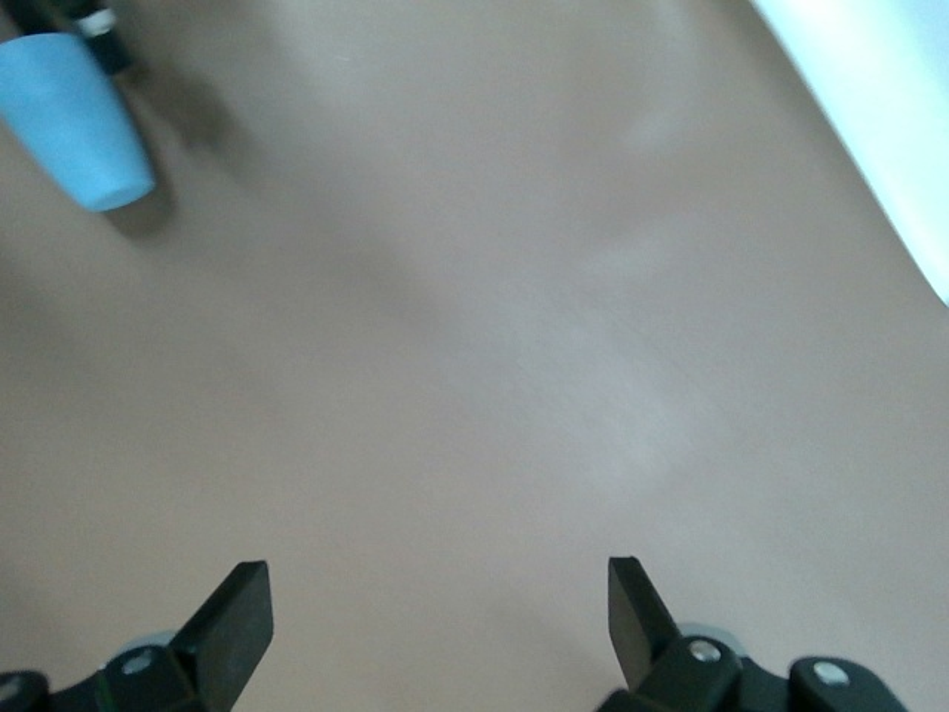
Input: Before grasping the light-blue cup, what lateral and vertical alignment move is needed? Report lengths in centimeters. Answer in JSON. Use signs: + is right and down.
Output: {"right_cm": -27.1, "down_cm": -20.2}
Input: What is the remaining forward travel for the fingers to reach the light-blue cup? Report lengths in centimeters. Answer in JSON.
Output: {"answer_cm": 25.5}
